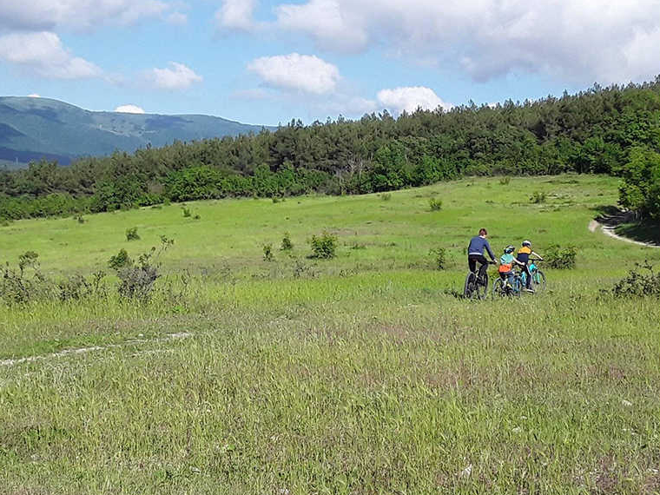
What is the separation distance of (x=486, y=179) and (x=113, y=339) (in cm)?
5978

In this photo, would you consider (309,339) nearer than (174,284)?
Yes

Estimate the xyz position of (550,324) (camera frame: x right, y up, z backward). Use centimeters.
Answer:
(385, -134, -1251)

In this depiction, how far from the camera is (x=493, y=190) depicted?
57.4m

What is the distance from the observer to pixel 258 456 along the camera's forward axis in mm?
5836

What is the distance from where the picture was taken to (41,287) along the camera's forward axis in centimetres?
1639

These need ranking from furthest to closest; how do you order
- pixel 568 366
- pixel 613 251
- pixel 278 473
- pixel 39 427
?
pixel 613 251
pixel 568 366
pixel 39 427
pixel 278 473

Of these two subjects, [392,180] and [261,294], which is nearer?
[261,294]

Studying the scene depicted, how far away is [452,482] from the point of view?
5186mm

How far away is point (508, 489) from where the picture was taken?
5.03m

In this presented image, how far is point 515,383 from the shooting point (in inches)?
319

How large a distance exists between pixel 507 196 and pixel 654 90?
31.6 meters

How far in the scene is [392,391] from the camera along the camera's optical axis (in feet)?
25.3

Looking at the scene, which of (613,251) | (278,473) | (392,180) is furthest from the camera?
(392,180)

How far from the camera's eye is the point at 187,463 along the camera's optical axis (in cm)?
571

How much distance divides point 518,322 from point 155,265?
2014cm

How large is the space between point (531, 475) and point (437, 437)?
107cm

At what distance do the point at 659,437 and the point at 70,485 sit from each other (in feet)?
15.5

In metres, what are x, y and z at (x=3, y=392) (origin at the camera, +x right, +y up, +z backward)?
(-3.67, -1.62, -7.86)

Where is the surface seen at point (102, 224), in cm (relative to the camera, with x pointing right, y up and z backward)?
(-1742, 176, -5383)

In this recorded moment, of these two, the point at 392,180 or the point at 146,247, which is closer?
the point at 146,247

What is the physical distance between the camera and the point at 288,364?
9277 mm

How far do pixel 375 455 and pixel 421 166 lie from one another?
70175mm
